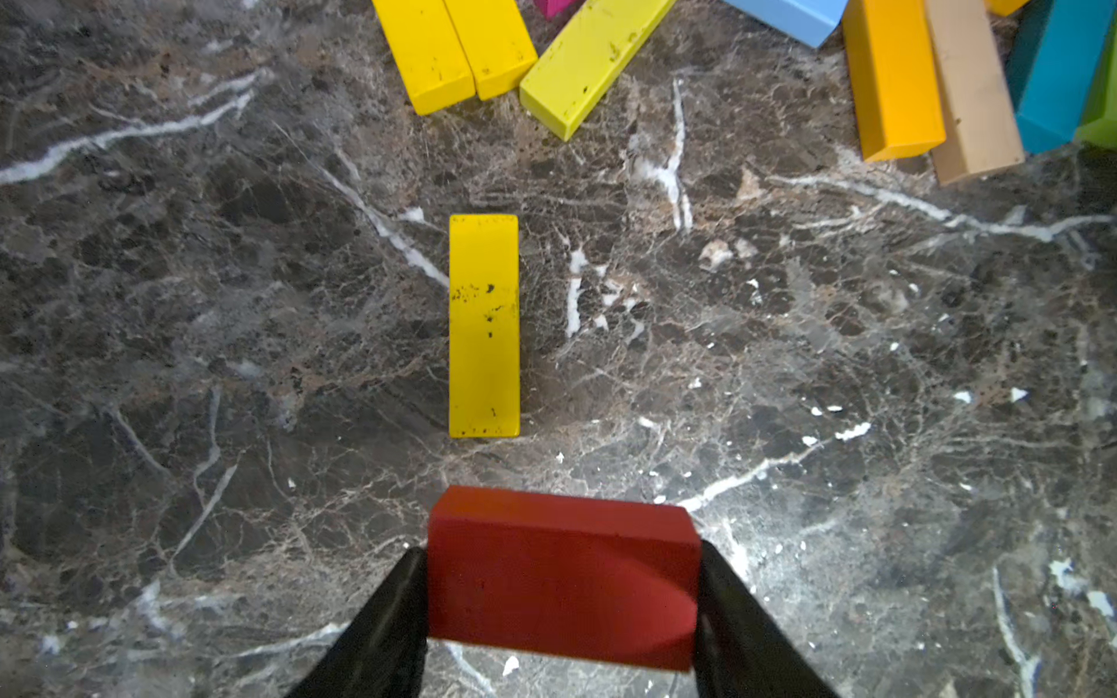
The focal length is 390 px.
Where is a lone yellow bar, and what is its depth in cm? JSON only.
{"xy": [484, 327], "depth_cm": 16.7}
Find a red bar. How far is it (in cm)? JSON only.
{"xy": [562, 580], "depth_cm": 8.7}
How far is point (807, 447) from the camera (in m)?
0.185
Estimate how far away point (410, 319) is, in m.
0.180
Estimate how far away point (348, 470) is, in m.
0.175
